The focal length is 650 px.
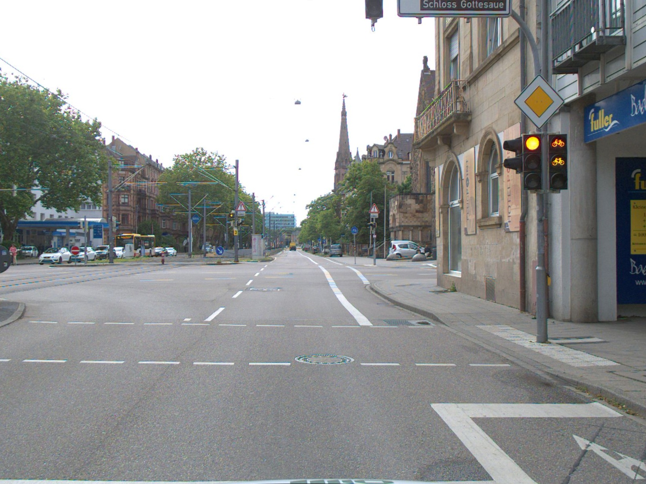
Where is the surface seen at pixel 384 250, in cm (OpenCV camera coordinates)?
(660, 84, 7040)

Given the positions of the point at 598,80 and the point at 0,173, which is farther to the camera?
the point at 0,173

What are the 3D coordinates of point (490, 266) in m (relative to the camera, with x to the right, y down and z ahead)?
(4.15, 0.58, 16.24)

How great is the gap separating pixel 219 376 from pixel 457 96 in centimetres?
1250

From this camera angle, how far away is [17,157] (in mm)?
65353

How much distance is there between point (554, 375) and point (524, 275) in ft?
20.7

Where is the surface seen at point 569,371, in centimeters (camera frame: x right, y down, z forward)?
(285, 143, 763)

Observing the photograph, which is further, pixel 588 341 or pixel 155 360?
pixel 588 341

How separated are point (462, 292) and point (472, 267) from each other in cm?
96

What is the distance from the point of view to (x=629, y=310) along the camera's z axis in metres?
12.8

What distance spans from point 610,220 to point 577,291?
145cm

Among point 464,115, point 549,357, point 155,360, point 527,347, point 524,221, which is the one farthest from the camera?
point 464,115

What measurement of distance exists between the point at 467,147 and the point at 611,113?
700cm

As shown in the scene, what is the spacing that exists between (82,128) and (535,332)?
235 feet

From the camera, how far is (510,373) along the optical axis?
25.3 feet

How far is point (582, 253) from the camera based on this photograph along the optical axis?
40.2ft

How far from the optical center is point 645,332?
35.3ft

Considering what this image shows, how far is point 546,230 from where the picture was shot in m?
12.8

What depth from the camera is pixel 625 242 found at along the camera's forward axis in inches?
492

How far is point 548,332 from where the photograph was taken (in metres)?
11.1

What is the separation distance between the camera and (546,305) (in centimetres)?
1283

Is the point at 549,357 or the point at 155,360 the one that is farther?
the point at 549,357

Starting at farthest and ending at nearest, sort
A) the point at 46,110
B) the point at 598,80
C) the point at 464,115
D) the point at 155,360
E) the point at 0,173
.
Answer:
the point at 46,110 > the point at 0,173 > the point at 464,115 > the point at 598,80 > the point at 155,360
